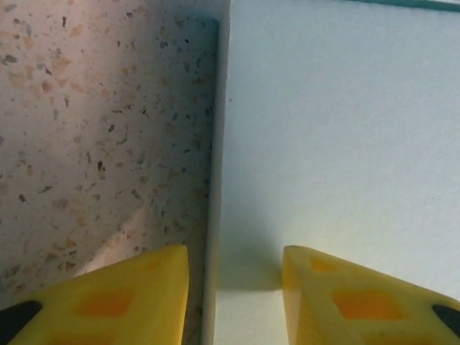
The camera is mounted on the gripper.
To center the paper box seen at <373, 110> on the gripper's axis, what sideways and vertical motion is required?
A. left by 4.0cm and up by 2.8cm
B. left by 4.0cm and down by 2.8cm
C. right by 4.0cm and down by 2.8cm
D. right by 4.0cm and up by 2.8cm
D. right by 4.0cm and up by 2.8cm
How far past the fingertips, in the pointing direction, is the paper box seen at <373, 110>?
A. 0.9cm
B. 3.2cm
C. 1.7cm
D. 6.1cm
B. 3.2cm
